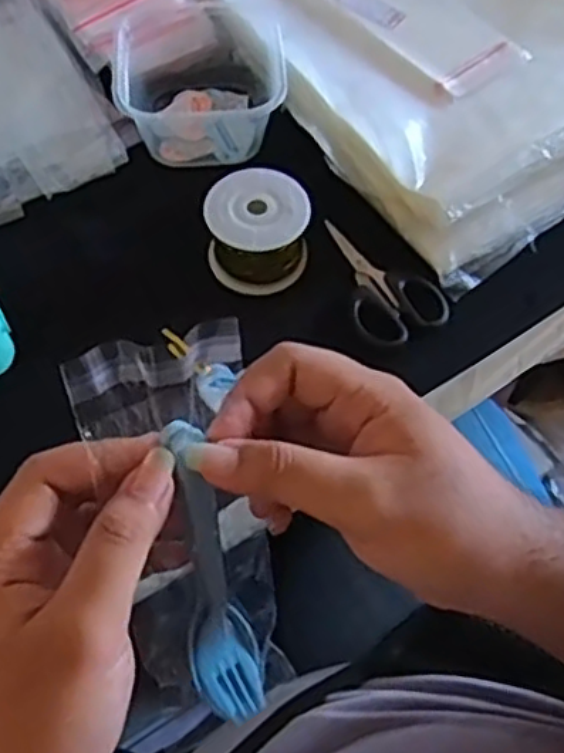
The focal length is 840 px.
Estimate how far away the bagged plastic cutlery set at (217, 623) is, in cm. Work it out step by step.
Endpoints: (153, 346), (236, 723)
Real size ≈ 15.2 cm
Size in the image = √((236 − 153)² + (723 − 346)²) = 386 px
Distance = focal length × real size / size in the image = 840 × 15.2 / 386 = 33.1 cm
